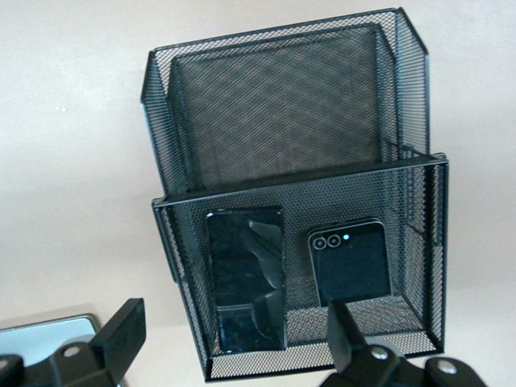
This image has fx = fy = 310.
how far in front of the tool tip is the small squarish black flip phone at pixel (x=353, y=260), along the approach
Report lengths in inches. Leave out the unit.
5.0

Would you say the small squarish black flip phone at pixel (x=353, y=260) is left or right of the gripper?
right

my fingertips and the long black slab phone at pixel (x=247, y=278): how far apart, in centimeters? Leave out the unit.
13.9

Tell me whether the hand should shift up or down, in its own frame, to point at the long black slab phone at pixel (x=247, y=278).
down

